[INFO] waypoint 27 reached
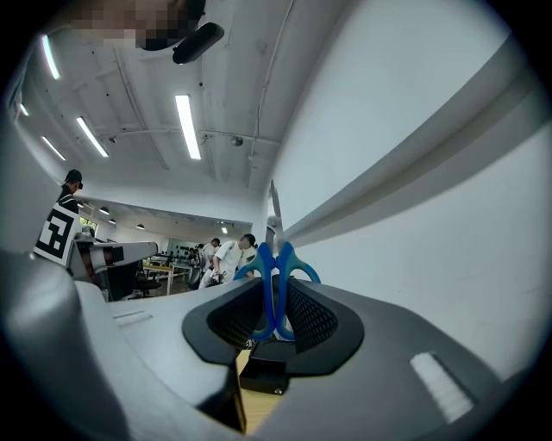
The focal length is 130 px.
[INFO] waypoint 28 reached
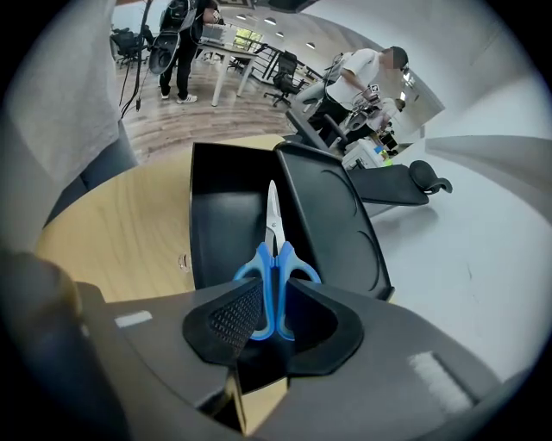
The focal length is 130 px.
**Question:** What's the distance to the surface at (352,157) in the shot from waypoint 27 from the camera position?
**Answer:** About 48.7 centimetres.

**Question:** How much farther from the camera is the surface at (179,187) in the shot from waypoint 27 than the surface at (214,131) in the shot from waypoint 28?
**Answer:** 159.1 centimetres.

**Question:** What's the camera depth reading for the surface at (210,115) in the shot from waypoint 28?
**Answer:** About 133.5 centimetres.

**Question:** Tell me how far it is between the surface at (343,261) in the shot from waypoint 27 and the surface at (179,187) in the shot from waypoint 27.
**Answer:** About 372.3 centimetres.

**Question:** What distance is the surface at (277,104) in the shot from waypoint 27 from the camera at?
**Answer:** About 139.2 centimetres.

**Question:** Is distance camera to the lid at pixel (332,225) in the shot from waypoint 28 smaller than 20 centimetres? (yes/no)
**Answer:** Yes.

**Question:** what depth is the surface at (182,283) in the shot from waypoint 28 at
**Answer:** About 12.7 centimetres.

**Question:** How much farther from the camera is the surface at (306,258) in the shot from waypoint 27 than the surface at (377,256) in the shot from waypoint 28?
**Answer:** 92.5 centimetres.

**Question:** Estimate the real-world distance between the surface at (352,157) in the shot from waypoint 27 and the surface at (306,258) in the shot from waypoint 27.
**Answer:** About 87.0 centimetres.

